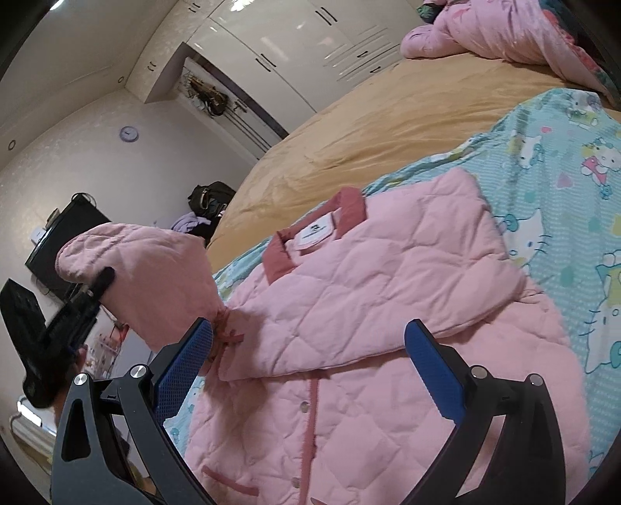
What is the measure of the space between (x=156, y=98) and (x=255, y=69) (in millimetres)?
1566

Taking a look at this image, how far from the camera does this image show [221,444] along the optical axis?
0.856 feet

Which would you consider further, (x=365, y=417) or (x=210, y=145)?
(x=210, y=145)

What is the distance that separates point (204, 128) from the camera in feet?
9.296

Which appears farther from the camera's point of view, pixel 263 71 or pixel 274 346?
pixel 263 71

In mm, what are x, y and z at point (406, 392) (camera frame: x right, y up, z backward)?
(88, -125, -177)

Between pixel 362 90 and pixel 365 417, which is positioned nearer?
pixel 365 417

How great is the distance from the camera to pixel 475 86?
1.332 feet

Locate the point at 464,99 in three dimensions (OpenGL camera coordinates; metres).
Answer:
(0.393, 0.393, -0.408)

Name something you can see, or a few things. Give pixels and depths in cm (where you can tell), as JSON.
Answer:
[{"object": "cartoon-print sheet", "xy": [562, 202]}, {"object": "button placket", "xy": [311, 411], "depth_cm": 23.1}, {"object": "pink quilted jacket", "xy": [388, 311], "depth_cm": 22.3}, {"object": "bed", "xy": [368, 117], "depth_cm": 74.0}]

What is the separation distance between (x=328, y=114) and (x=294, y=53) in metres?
1.335

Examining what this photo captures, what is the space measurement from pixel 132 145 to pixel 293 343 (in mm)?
2792

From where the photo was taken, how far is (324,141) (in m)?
0.887

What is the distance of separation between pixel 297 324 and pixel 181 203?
242.1 centimetres

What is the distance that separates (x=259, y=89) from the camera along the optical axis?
204.4 centimetres

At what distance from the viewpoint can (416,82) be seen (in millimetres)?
678

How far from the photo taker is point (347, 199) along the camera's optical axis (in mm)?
415

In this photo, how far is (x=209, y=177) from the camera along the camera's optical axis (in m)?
2.627
